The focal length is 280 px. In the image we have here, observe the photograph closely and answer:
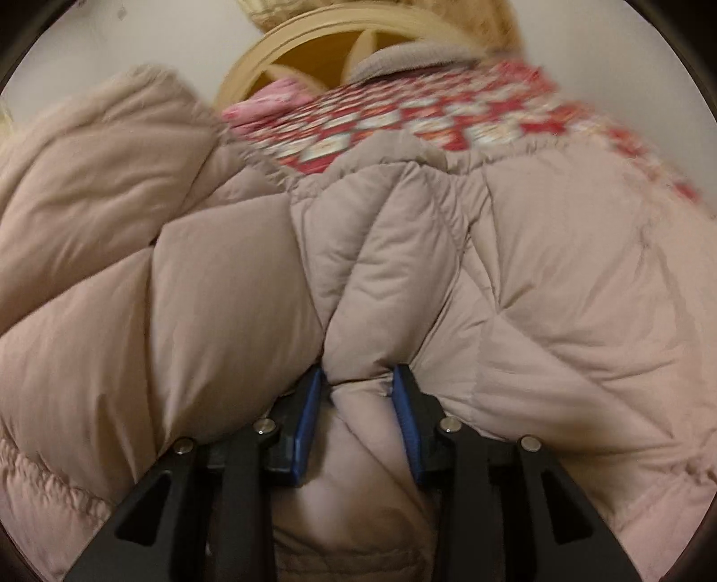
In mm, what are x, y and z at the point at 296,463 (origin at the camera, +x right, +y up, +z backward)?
(-15, -44, -67)

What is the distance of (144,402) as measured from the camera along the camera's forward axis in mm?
64

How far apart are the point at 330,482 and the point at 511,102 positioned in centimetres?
66.4

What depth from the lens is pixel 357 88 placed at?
922mm

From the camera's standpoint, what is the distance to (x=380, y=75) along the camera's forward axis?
0.905 metres

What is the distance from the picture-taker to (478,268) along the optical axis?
12.6cm

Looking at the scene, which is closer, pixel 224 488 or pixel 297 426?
pixel 224 488

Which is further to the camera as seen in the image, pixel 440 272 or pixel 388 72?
pixel 388 72

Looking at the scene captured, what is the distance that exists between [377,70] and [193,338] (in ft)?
4.290

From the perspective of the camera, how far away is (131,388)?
6.1cm

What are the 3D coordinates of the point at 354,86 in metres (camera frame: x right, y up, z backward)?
(0.015, 1.073, -1.020)

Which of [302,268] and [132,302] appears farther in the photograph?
[302,268]

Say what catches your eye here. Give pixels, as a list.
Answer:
- dusty-pink quilted puffer coat [560, 269]

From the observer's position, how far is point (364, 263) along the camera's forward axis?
0.394 ft

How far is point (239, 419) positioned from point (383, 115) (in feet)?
1.931

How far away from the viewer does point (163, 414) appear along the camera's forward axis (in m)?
0.066

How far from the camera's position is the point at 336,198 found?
130 millimetres

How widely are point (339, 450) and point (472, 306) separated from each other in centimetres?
8.3
